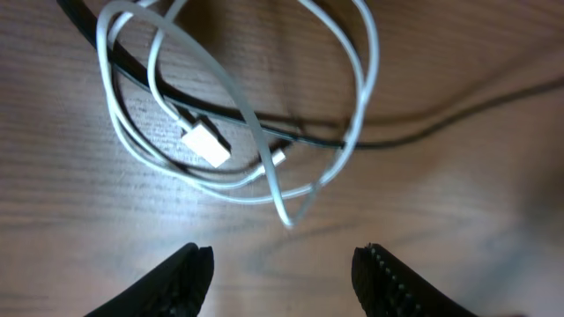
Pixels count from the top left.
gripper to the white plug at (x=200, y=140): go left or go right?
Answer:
left
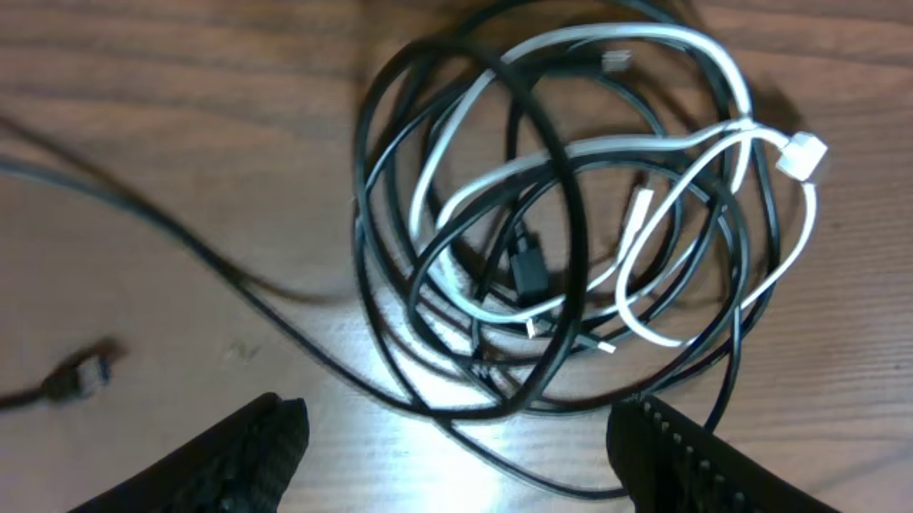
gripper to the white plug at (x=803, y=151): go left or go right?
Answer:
right
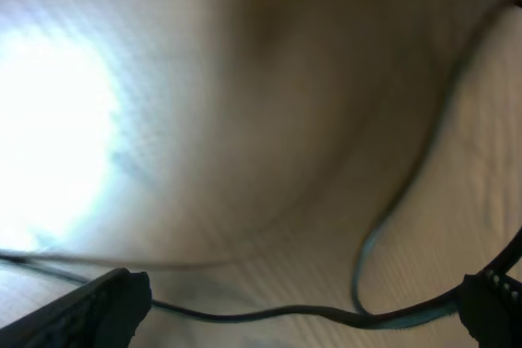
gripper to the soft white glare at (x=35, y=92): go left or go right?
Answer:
left
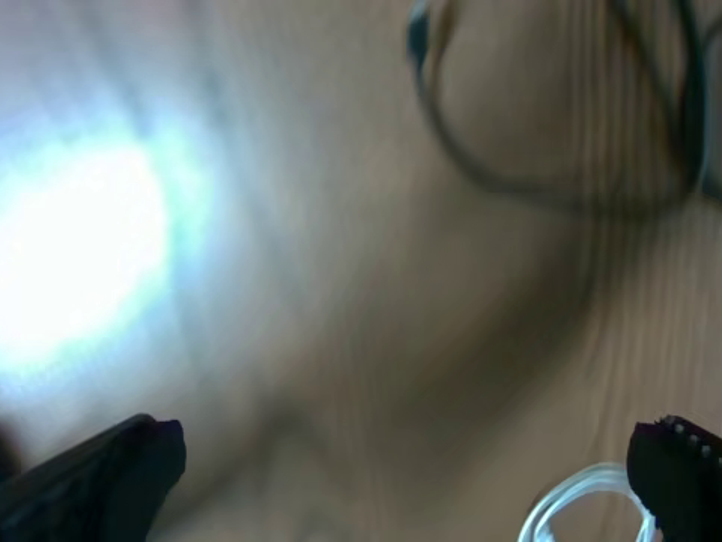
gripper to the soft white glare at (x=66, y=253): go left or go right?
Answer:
left
